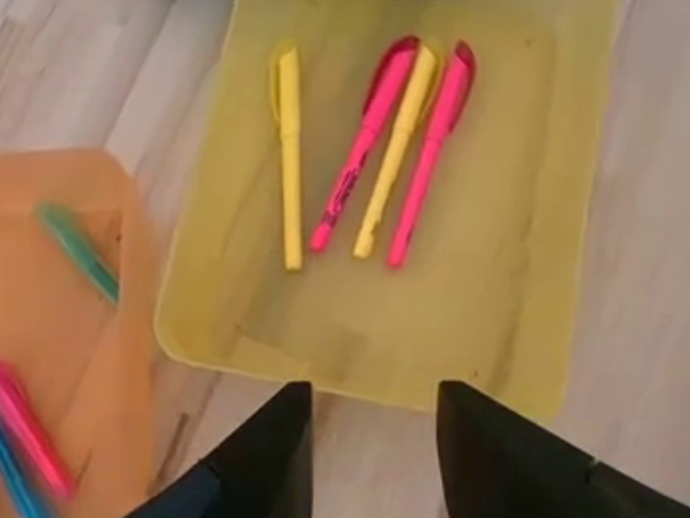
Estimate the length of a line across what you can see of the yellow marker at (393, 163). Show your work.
True size ≈ 12.6 cm
Opposite edges: (363, 256), (431, 51)
Apparent size = √((431 - 363)² + (256 - 51)²) = 216 px
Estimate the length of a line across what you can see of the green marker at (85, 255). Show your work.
True size ≈ 6.8 cm
Opposite edges: (44, 203), (118, 296)
Apparent size = √((118 - 44)² + (296 - 203)²) = 119 px
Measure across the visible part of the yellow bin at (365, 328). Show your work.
True size ≈ 22.1 cm
Opposite edges: (209, 131), (590, 185)
Apparent size = √((590 - 209)² + (185 - 131)²) = 385 px
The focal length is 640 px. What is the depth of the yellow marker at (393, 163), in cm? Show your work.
Distance from the camera = focal length × true size / apparent size = 640 × 12.6 / 216 = 37.3 cm
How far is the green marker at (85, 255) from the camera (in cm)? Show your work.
Distance from the camera = focal length × true size / apparent size = 640 × 6.8 / 119 = 36.6 cm
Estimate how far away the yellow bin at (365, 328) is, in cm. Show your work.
Distance from the camera = focal length × true size / apparent size = 640 × 22.1 / 385 = 36.7 cm
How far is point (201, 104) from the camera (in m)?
0.380
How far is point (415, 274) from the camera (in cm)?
36.0
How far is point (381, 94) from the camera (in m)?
0.367
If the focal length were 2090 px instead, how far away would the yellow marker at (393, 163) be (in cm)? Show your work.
Distance from the camera = focal length × true size / apparent size = 2090 × 12.6 / 216 = 121.9 cm
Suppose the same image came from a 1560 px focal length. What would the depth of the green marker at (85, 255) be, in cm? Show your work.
Distance from the camera = focal length × true size / apparent size = 1560 × 6.8 / 119 = 89.1 cm
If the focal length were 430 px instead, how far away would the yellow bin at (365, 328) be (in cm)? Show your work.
Distance from the camera = focal length × true size / apparent size = 430 × 22.1 / 385 = 24.7 cm
